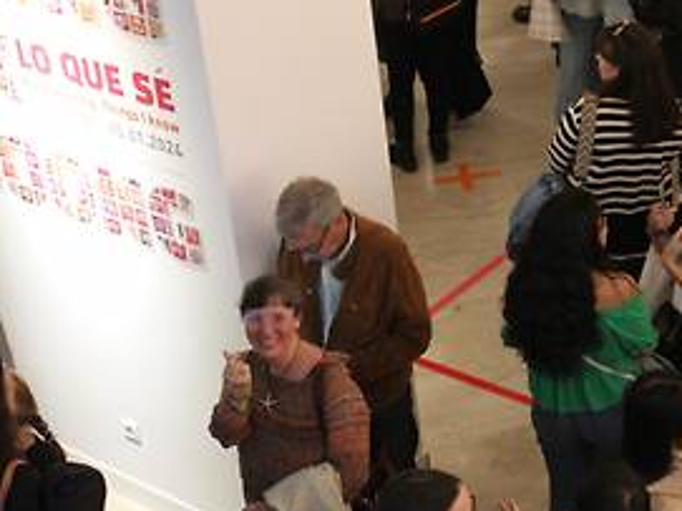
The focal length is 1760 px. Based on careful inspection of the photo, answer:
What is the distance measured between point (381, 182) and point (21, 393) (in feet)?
5.55

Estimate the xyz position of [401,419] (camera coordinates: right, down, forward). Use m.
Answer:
(0.21, 0.57, 6.10)

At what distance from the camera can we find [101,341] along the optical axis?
260 inches

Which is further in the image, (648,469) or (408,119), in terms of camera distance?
(408,119)

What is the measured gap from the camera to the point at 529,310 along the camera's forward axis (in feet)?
17.0

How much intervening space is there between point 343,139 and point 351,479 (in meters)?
1.35

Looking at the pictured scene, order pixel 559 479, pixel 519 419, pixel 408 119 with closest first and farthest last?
pixel 559 479, pixel 519 419, pixel 408 119

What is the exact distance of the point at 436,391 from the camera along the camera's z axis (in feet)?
24.0

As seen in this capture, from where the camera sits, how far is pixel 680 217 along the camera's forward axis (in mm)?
6306

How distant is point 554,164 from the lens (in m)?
6.45

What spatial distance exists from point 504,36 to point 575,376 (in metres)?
5.46

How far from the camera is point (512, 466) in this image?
6.77 m

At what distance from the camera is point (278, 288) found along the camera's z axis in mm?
5077

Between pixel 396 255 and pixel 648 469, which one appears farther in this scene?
pixel 396 255

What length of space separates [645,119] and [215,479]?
204 cm

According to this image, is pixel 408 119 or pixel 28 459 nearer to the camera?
pixel 28 459

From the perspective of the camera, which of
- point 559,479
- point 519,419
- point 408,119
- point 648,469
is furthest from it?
point 408,119

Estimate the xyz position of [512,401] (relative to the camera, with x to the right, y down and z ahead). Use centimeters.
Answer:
(70, 60, 718)

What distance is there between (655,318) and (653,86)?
2.69 feet

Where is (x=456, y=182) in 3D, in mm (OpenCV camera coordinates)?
(590, -372, 8973)

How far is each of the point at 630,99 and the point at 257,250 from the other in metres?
1.44

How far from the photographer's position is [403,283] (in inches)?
223

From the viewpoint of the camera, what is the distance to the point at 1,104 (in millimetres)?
6437
